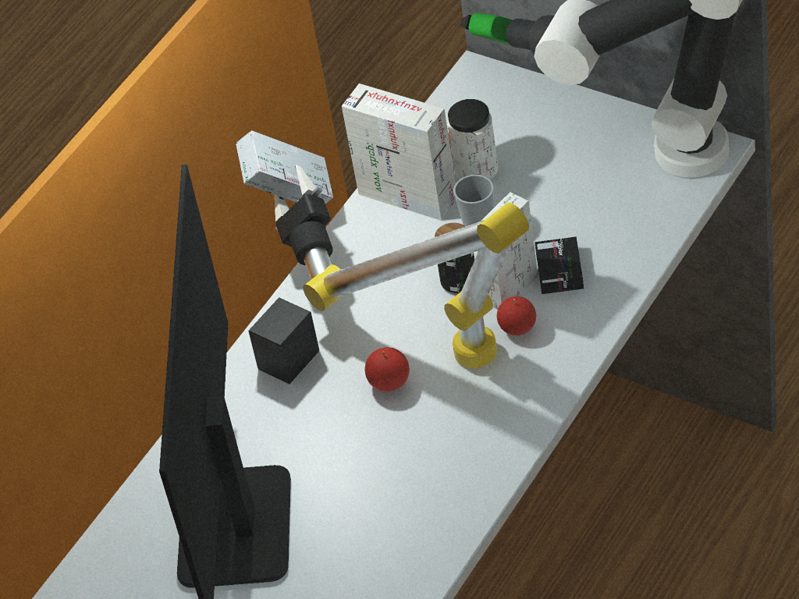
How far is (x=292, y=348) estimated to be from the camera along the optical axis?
4.083 m

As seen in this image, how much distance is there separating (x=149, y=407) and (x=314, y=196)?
0.722 m

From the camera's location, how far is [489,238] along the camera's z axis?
3771 millimetres

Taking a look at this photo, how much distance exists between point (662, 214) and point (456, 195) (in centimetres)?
34.8

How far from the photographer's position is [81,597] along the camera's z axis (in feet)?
12.745

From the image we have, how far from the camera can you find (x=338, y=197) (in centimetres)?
511.4

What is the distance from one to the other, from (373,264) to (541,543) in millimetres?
1044

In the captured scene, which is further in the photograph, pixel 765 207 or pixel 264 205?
pixel 264 205

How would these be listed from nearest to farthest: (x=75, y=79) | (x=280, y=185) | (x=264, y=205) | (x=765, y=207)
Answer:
1. (x=280, y=185)
2. (x=765, y=207)
3. (x=264, y=205)
4. (x=75, y=79)

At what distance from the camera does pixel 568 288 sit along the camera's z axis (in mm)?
4176

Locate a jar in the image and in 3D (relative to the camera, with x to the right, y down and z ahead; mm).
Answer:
(472, 139), at (122, -268, 4284)

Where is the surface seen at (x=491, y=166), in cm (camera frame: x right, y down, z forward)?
(15.7, -22.6, 435.0)

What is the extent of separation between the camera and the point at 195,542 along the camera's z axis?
11.668 ft

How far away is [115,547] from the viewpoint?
394.1cm

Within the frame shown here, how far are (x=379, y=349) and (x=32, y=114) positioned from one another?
2009 millimetres

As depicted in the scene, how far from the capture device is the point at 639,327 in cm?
495.2

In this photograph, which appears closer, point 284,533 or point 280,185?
point 284,533

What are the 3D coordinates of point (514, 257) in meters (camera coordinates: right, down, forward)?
(0.185, -0.067, 4.121)
